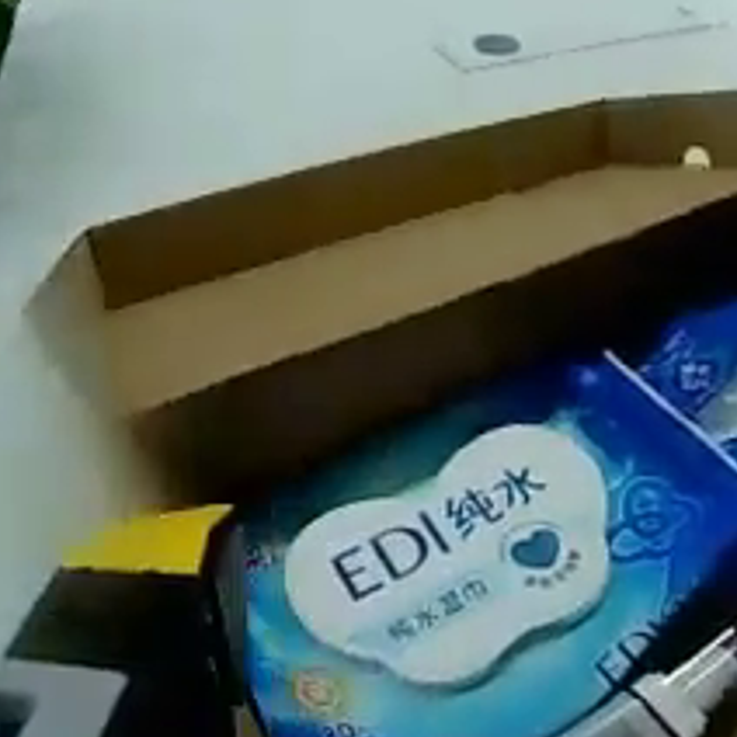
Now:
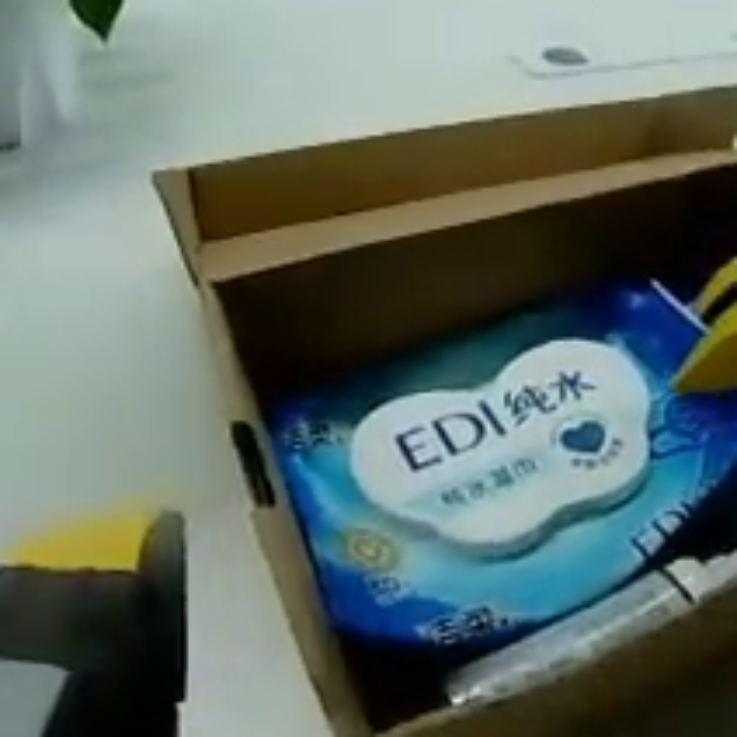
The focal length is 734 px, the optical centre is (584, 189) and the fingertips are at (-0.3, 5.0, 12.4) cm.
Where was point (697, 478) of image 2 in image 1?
[663, 592]
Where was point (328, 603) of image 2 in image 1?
out of view
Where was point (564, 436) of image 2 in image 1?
[515, 549]
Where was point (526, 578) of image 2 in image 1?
[488, 713]
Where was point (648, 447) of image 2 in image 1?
[607, 552]
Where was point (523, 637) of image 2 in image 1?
out of view
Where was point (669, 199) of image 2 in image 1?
[613, 261]
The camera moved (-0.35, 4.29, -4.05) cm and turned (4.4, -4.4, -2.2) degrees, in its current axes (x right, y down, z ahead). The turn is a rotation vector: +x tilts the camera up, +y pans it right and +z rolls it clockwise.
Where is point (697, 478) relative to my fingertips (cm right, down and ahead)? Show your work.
Match in image 1: (663, 592)
Lens distortion: too large to triangulate
Estimated depth ≈ 22.7 cm
Right of the camera ≈ 3.7 cm
Down from the camera ≈ 9.5 cm
Offset = (right, down, depth) - fingertips = (3.7, 9.5, 22.7) - (-0.3, 5.0, 12.4) = (4.0, 4.5, 10.3) cm
Between the fingers? no
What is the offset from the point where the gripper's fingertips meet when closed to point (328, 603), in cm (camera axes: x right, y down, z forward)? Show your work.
Match in image 1: out of view, so can't triangulate
Estimated depth ≈ 16.9 cm
Right of the camera ≈ -7.0 cm
Down from the camera ≈ 11.3 cm
Offset = (right, down, depth) - fingertips = (-7.0, 11.3, 16.9) - (-0.3, 5.0, 12.4) = (-6.7, 6.3, 4.5) cm
Between the fingers? no
